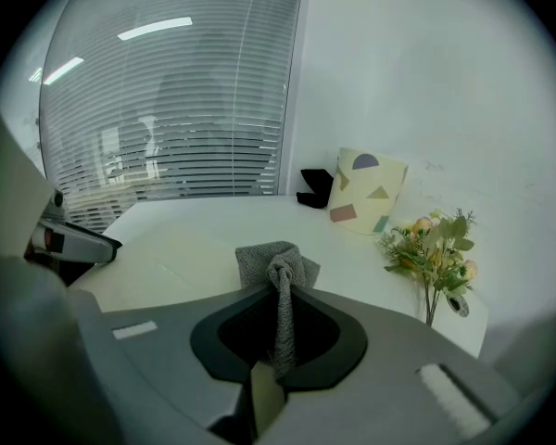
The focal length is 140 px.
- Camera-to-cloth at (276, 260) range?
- 12.1 cm.
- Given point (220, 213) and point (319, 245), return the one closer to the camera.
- Point (319, 245).
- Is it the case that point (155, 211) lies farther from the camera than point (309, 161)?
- No.
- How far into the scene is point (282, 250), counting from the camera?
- 13.1 cm.
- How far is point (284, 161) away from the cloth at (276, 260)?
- 38.9 cm.
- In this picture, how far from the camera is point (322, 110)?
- 36.4 cm.
